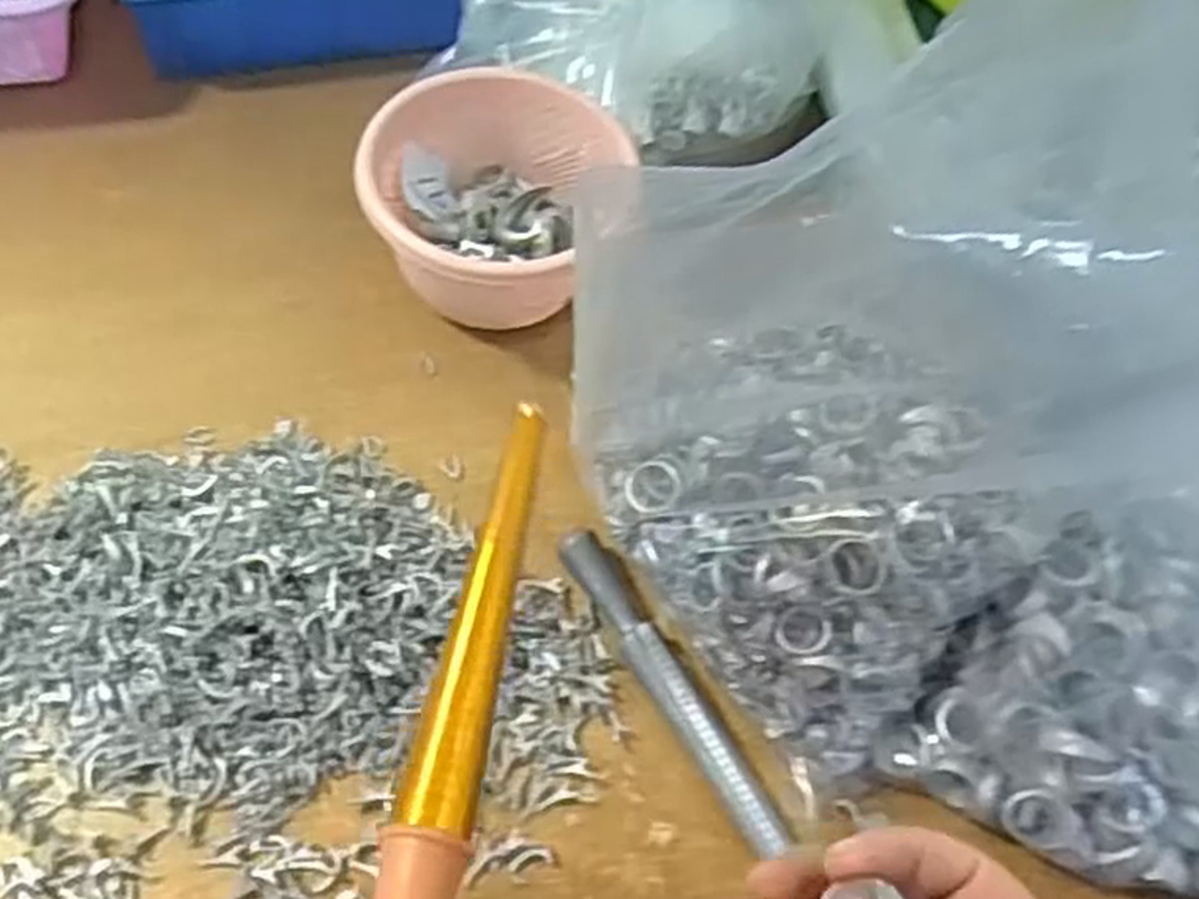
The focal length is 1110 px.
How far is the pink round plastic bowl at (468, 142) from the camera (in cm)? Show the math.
Edge pixels: (353, 164), (637, 164)
True span ≈ 16.3 cm
Span in pixels = 637 - 353 = 284 px
Depth = focal length · true span / span in pixels = 1110 · 16.3 / 284 = 63.7 cm
